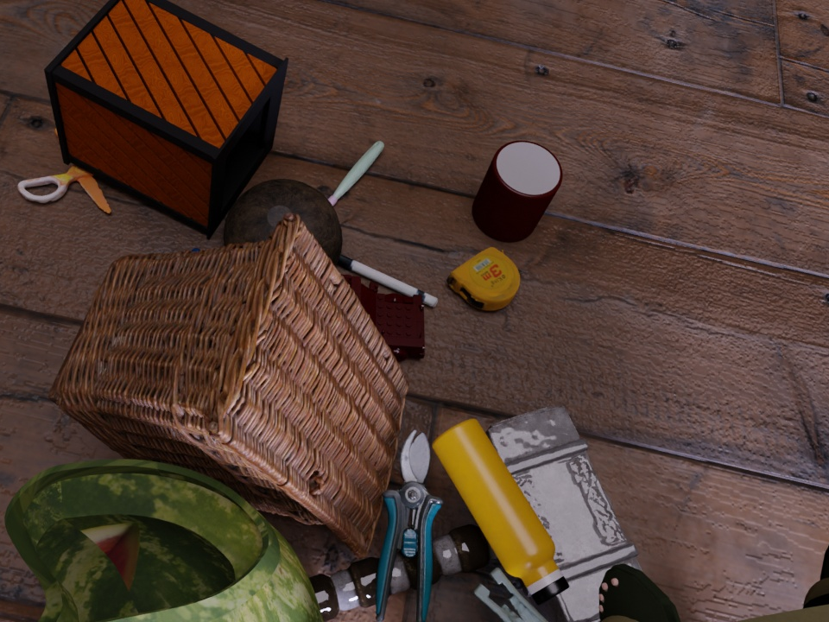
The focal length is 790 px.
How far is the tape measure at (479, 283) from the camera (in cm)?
81.3
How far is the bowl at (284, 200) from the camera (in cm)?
78.4
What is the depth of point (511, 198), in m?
0.807
